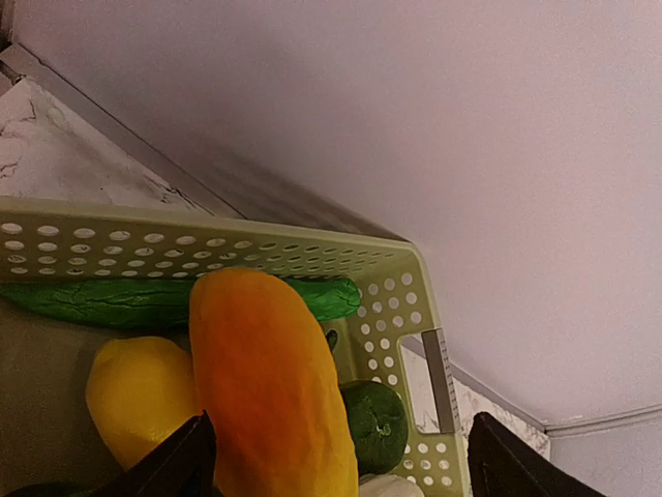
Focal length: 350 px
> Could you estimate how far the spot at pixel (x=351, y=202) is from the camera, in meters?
0.24 m.
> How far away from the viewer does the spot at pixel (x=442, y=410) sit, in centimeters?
23 cm.
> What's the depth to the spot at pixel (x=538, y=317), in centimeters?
32 cm.
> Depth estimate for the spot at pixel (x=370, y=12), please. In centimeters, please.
14 cm.
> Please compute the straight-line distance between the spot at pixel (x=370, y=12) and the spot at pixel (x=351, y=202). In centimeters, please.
13 cm.
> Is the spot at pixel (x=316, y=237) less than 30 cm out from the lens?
Yes.
